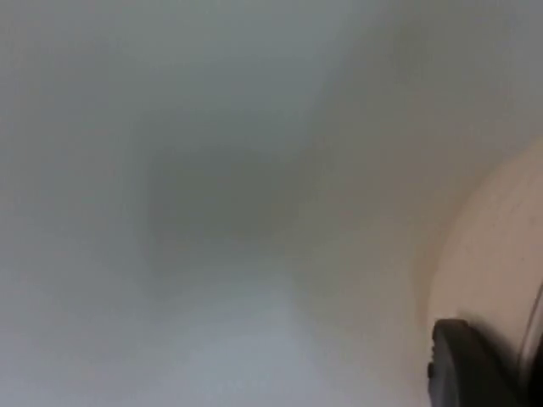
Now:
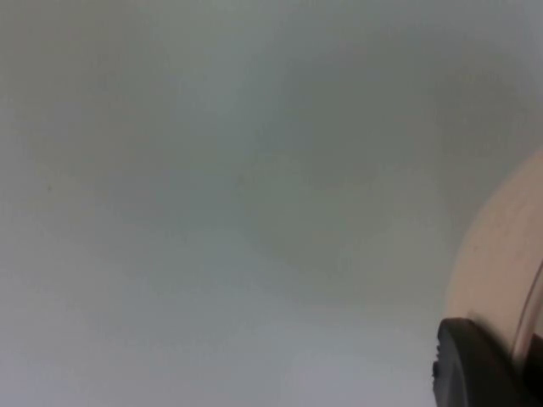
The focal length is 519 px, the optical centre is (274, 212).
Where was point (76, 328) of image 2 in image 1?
out of view
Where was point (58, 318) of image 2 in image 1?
out of view
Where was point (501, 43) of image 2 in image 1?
out of view
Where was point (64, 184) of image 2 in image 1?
out of view
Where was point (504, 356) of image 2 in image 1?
on the gripper
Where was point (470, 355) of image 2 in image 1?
on the gripper
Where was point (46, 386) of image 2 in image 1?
out of view
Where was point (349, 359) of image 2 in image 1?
out of view
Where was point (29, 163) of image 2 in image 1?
out of view
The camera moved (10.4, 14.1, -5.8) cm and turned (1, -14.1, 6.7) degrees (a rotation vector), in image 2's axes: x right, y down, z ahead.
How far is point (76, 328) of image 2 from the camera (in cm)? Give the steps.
In image 1: out of view, so can't triangulate
Depth ≈ 21.1 cm
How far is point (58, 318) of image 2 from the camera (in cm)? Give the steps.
In image 1: out of view, so can't triangulate
Depth ≈ 21.0 cm
